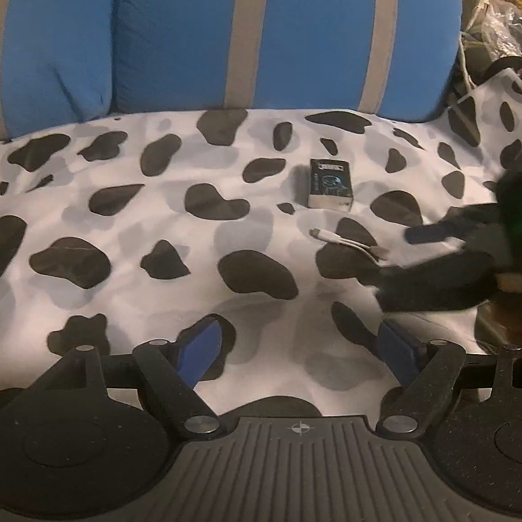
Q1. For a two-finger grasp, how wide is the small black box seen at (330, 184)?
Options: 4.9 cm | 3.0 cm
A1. 4.9 cm

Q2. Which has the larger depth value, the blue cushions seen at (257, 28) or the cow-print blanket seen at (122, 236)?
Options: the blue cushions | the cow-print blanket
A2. the blue cushions

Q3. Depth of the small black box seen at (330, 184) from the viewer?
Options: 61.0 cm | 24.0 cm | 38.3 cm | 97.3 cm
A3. 38.3 cm

